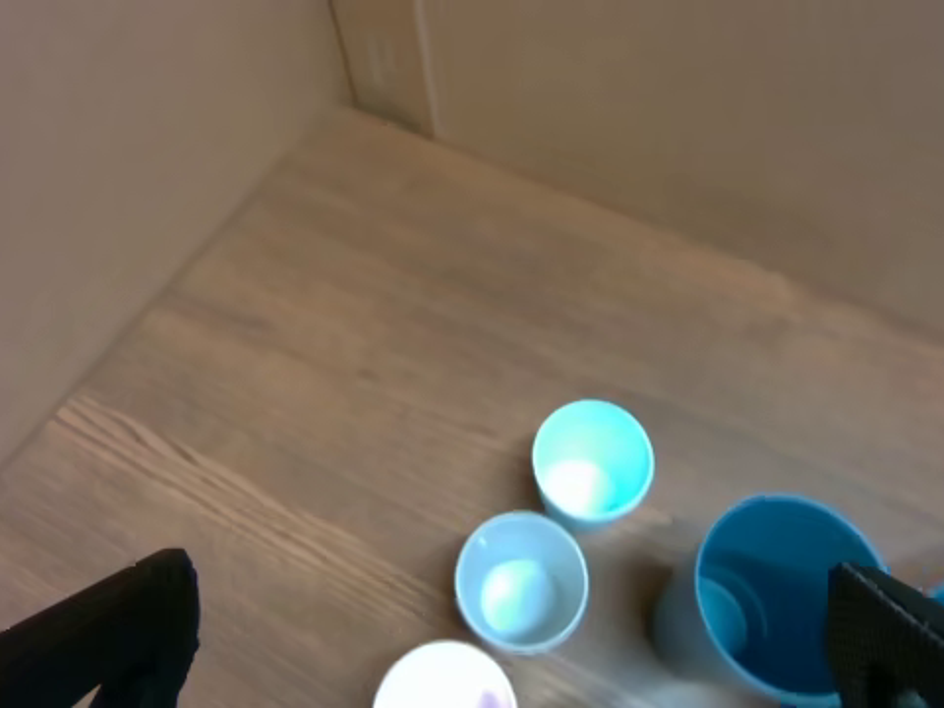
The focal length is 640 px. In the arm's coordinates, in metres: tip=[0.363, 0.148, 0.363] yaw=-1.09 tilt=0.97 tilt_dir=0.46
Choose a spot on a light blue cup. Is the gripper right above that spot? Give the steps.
Light blue cup: at (594, 449)
Spot straight below the gripper: (498, 675)
Gap right in the picture: about 0.068 m
Gap up in the picture: about 0.152 m
Picture right, in the arm's axes = (cos(yaw), sin(yaw)) = (cos(-1.09), sin(-1.09)) = (0.462, -0.887)
Picture up, in the arm's axes = (-sin(yaw), cos(yaw)) = (0.887, 0.462)
Move = gap right * picture right + gap up * picture up = 0.068 * (0.462, -0.887) + 0.152 * (0.887, 0.462) = (0.166, 0.010) m
Target = tip + move = (0.363, 0.148) + (0.166, 0.010) = (0.529, 0.158) m
Length of the move = sqrt(0.166^2 + 0.010^2) = 0.166 m
Lined up (within 0.02 m)? 0.166 >= 0.02, so no
